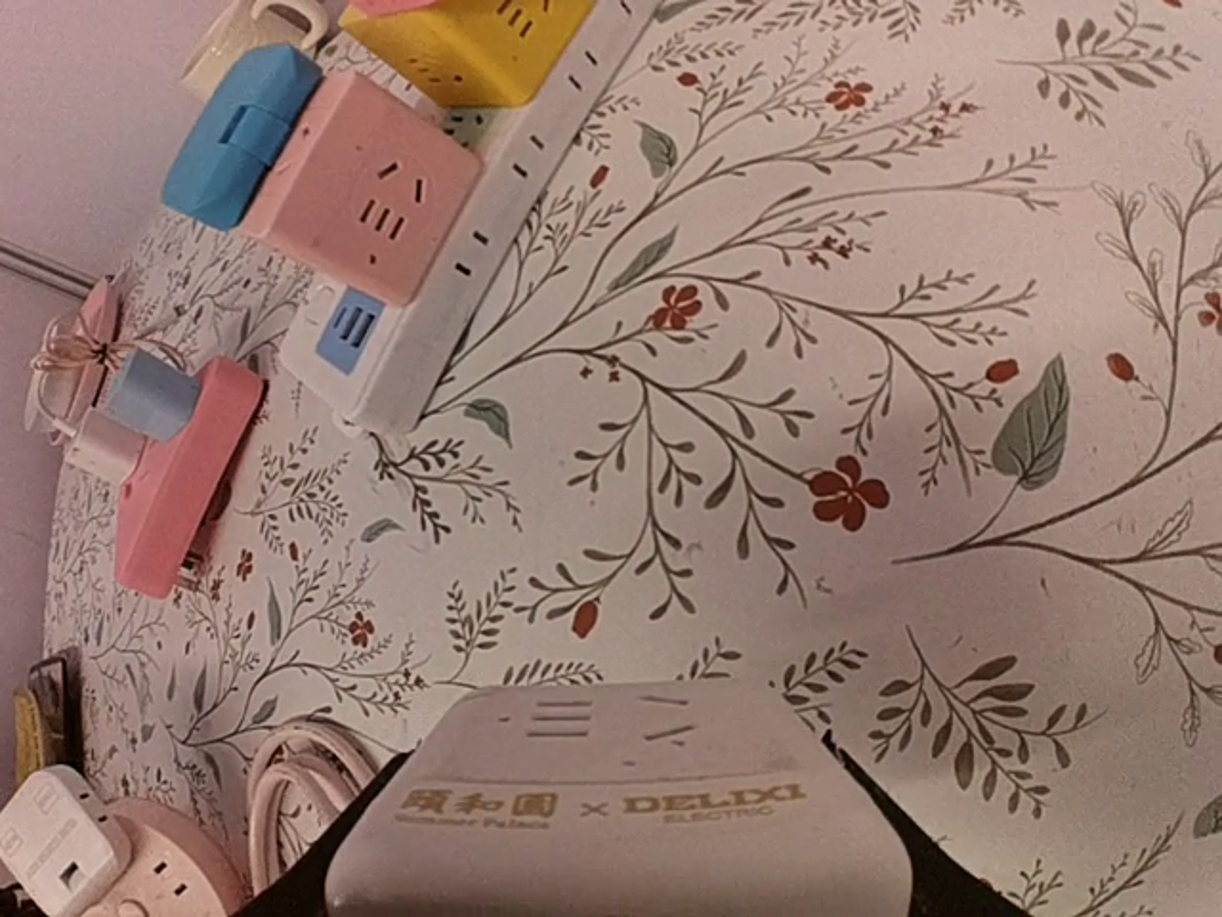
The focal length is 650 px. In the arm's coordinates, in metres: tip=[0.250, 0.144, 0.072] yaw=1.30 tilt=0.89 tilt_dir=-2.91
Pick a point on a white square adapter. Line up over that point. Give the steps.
White square adapter: pixel (673, 797)
Spot straight below the gripper: (623, 788)
Offset right in the image ≈ 0.020 m
Offset up in the image ≈ 0.004 m
Image right, in the arm's axes = (cos(yaw), sin(yaw)) = (cos(1.30), sin(1.30)) = (0.267, 0.964)
Image up, in the arm's axes = (-sin(yaw), cos(yaw)) = (-0.964, 0.267)
Move = offset right · image right + offset up · image up = 0.020 · (0.267, 0.964) + 0.004 · (-0.964, 0.267) = (0.001, 0.020) m
Target = tip + move = (0.250, 0.144) + (0.001, 0.020) = (0.251, 0.164) m
Length of the move = √(0.001² + 0.020²) = 0.02002 m
Lined up before moving (within 0.02 m)? 0.02002 ≥ 0.02, so no
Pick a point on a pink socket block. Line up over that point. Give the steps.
Pink socket block: pixel (367, 190)
Spot straight below the gripper: (623, 788)
Offset right in the image ≈ -0.084 m
Offset up in the image ≈ 0.154 m
Image right, in the arm's axes = (cos(yaw), sin(yaw)) = (cos(1.30), sin(1.30)) = (0.267, 0.964)
Image up, in the arm's axes = (-sin(yaw), cos(yaw)) = (-0.964, 0.267)
Move = offset right · image right + offset up · image up = -0.084 · (0.267, 0.964) + 0.154 · (-0.964, 0.267) = (-0.171, -0.040) m
Target = tip + move = (0.250, 0.144) + (-0.171, -0.040) = (0.079, 0.104) m
Length of the move = √((-0.171)² + (-0.040)²) = 0.176 m
Lined up before moving (within 0.02 m)? 0.176 ≥ 0.02, so no
